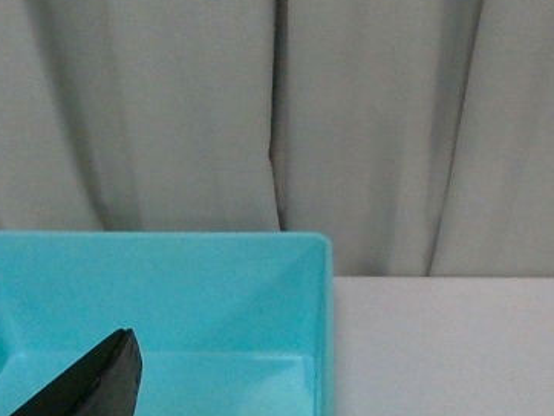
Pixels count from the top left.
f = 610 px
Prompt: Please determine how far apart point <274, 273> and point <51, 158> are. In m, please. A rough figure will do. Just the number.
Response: 0.18

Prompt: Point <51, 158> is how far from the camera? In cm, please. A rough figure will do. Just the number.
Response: 44

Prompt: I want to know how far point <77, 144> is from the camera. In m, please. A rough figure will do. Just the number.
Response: 0.45

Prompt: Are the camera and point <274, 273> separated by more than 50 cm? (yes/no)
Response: No

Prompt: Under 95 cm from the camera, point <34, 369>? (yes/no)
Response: Yes

